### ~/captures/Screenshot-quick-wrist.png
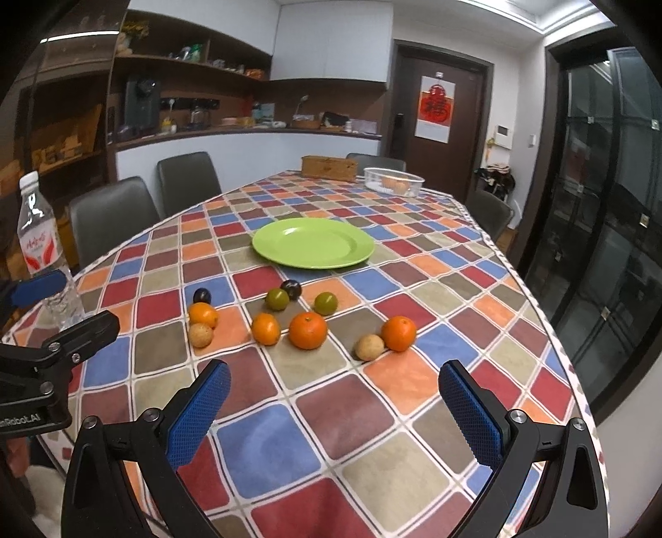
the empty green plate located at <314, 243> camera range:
19 in
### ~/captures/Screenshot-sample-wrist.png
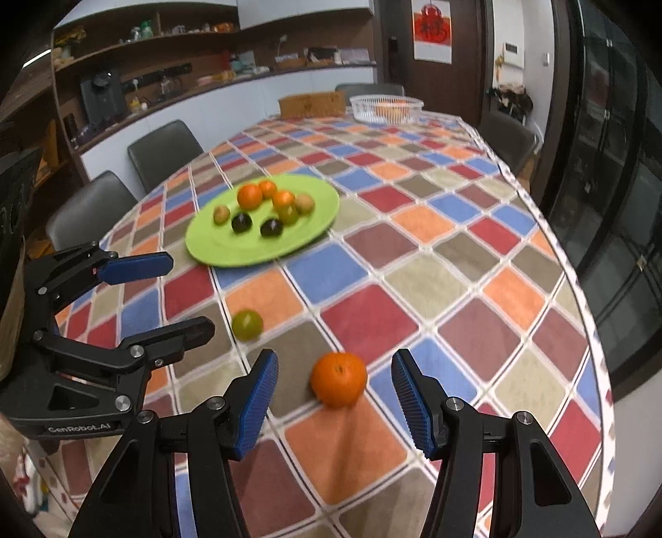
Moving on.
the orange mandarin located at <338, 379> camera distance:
6 in
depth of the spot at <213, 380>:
8 in
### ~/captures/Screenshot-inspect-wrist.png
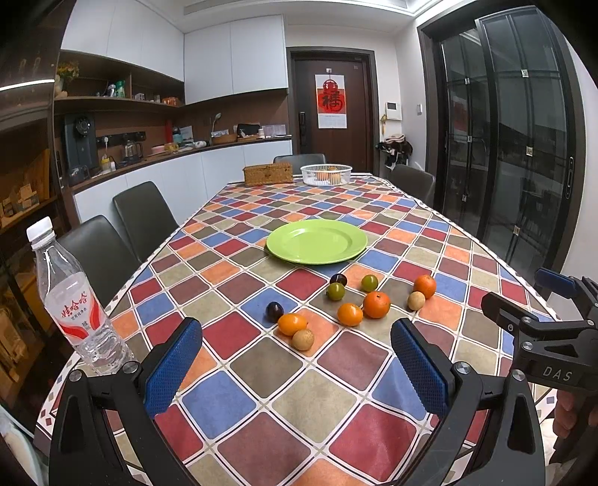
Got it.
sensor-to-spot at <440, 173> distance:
69 in
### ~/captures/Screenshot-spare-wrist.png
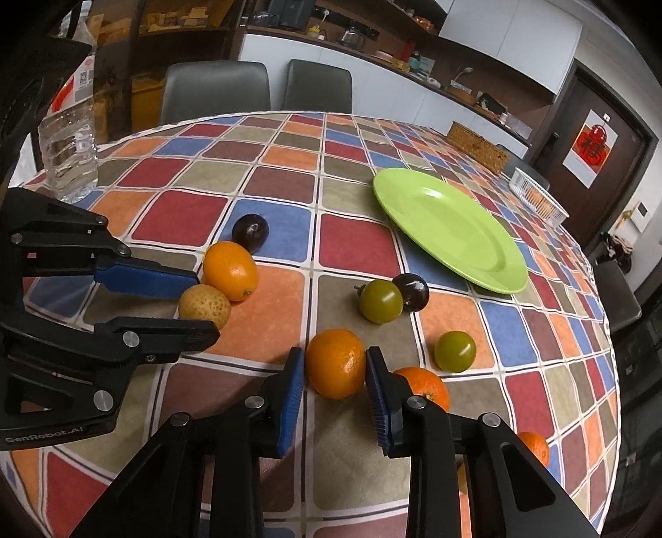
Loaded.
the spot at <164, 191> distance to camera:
8 in
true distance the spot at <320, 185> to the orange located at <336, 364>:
8 in
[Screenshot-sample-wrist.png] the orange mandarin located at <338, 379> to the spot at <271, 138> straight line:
30 in
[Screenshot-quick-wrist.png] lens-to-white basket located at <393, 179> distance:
35 in
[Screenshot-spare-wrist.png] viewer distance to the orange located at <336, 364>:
4 in
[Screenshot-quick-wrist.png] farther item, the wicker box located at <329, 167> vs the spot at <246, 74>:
The spot at <246, 74>
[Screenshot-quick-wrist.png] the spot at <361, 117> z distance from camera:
78 in
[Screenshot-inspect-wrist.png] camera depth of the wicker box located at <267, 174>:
45 in
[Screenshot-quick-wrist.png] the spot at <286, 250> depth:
17 in
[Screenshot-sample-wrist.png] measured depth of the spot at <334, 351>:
8 in
